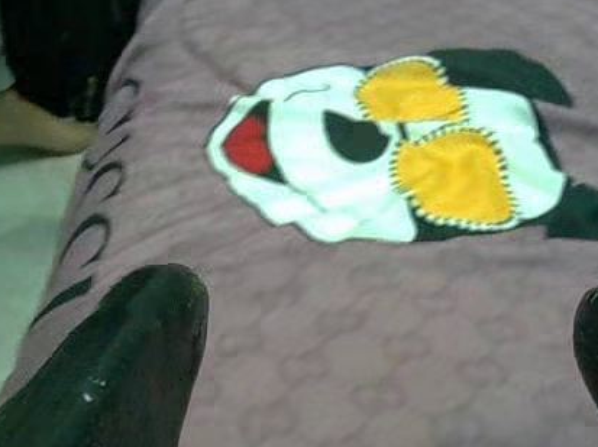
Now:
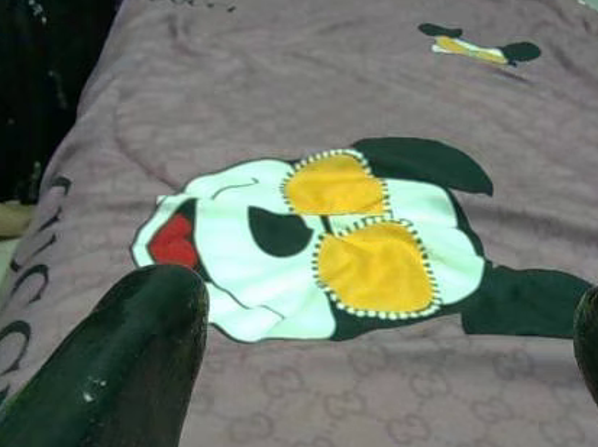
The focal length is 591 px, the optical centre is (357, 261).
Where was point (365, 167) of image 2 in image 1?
[442, 75]
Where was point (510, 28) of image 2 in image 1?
out of view
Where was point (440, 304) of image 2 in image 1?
[520, 218]
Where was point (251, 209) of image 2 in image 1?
[325, 113]
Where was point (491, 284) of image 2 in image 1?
[570, 202]
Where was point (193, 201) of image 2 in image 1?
[266, 103]
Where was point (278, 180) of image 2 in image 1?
[351, 86]
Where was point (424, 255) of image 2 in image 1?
[503, 167]
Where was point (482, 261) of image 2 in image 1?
[563, 177]
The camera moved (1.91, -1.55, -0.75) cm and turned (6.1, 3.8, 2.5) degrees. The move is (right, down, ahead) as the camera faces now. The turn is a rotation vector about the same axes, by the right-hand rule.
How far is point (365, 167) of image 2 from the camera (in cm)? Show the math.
Match in image 1: (442, 75)
Lens distortion: small
Corrected for the turn = (442, 75) rotated by (-6.1, -3.8, -2.5) degrees = (394, 141)
Parallax in x = 394 - 365 = 29 px
Pixels from centre = 394 - 357 = 37 px
Depth = (focal length * move right - pixels from centre * move ahead) / parallax = (591 * 1.91 - 37 * (-0.75)) / 29 = (1128.81 - (-27.75)) / 29 = 1156.56 / 29 = 39.9 cm
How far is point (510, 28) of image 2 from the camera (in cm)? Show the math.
Match in image 1: out of view, so can't triangulate
Estimated depth ~ 74.4 cm
